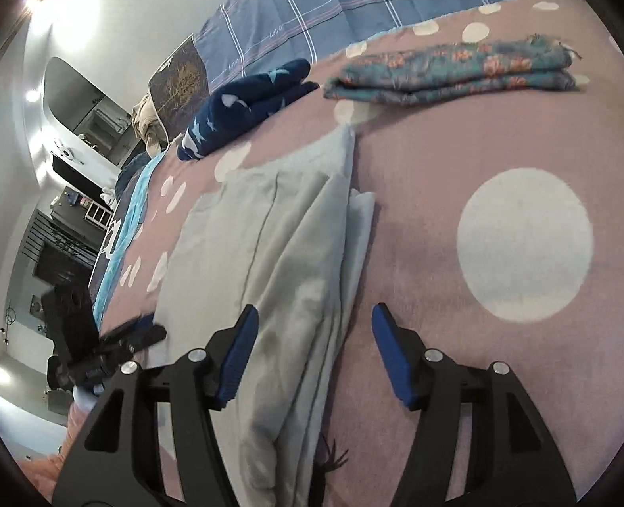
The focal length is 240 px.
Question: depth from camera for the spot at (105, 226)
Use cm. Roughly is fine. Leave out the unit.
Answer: 308

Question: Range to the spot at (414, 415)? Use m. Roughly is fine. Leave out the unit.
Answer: 0.08

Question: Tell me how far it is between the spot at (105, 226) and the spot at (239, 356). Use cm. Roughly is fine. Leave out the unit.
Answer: 467

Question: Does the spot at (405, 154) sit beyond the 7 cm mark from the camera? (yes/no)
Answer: Yes.

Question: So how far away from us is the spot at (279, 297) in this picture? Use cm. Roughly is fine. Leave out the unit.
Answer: 13

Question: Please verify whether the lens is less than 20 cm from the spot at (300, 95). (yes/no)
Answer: No.

